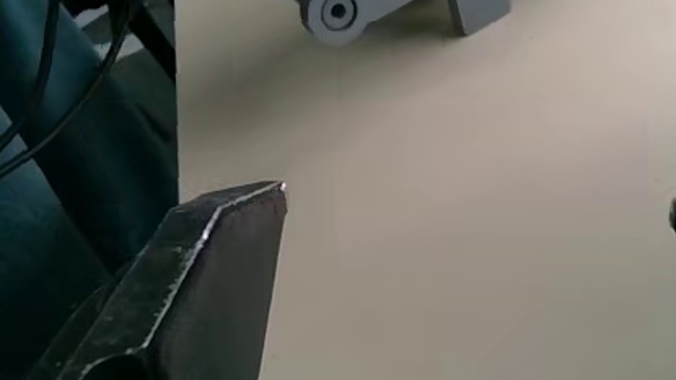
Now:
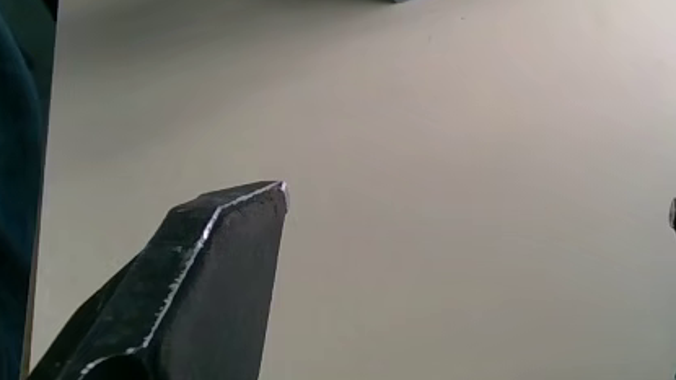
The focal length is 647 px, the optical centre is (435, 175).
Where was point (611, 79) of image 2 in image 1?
out of view
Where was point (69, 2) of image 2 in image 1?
[186, 81]
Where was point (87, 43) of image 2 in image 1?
[203, 115]
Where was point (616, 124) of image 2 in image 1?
out of view
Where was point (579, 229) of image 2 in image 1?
[656, 230]
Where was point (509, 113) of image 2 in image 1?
[581, 125]
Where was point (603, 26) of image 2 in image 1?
[670, 25]
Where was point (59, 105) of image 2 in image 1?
[186, 173]
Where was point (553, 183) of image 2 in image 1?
[628, 188]
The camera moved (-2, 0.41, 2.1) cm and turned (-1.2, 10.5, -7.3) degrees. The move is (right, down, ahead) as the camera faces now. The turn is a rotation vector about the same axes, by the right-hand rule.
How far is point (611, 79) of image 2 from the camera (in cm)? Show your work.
Same point in image 1: out of view, so can't triangulate
Depth ≈ 34.3 cm
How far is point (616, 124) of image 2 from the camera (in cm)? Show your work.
Same point in image 1: out of view, so can't triangulate
Depth ≈ 31.7 cm
